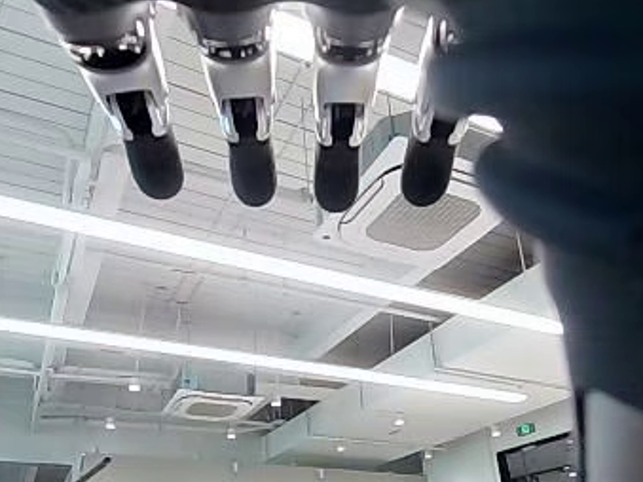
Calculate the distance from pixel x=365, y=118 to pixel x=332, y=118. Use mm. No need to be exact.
roughly 9 millimetres
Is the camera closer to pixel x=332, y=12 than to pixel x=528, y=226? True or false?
False
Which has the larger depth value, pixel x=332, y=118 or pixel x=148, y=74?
Pixel x=332, y=118 is further away.
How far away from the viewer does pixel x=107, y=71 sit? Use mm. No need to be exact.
The depth is 127 millimetres.
